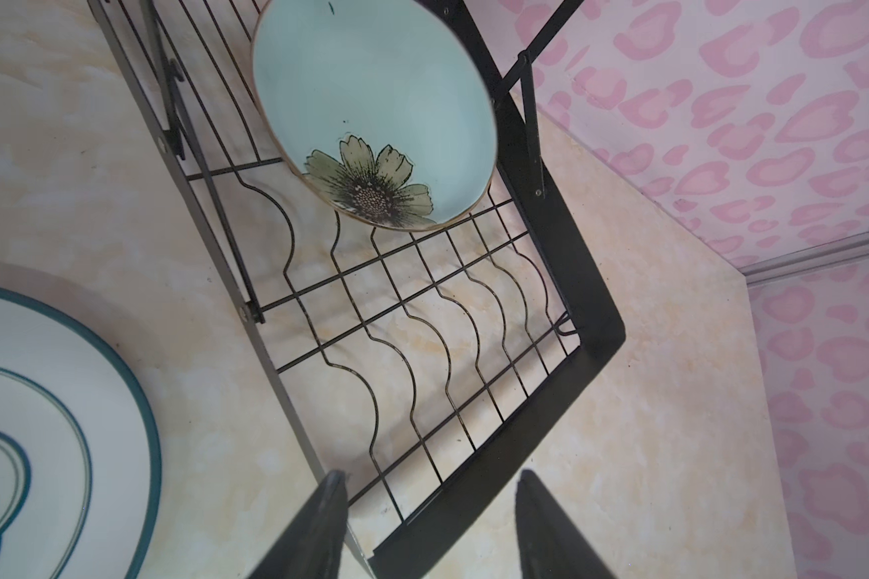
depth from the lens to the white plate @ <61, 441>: 17 cm.
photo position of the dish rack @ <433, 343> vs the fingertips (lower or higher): Higher.
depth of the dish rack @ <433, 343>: 28 cm.
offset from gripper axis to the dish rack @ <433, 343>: Right 1 cm and down 7 cm.
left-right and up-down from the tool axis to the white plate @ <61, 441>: Left 18 cm and down 5 cm.
